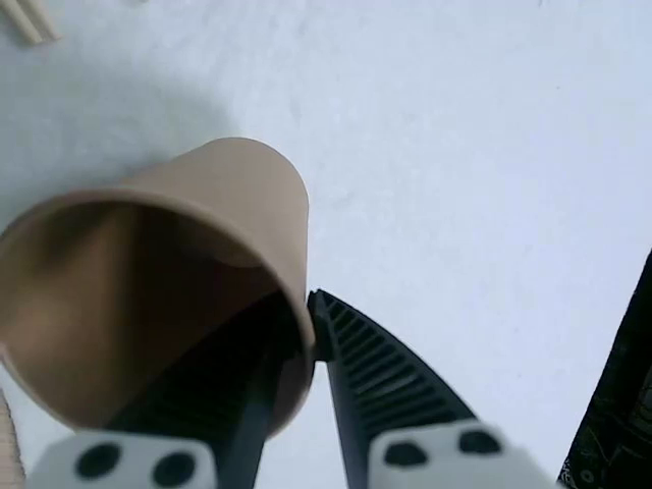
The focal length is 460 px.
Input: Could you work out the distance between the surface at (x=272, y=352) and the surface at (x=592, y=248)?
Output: 30.2 centimetres
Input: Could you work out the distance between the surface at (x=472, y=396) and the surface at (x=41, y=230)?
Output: 26.9 centimetres
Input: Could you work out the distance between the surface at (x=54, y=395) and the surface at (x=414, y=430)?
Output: 9.4 centimetres
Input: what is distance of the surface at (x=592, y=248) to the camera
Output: 33.4 centimetres
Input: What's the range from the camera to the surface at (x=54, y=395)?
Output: 11.9 centimetres
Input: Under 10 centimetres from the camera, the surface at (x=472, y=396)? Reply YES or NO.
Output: NO
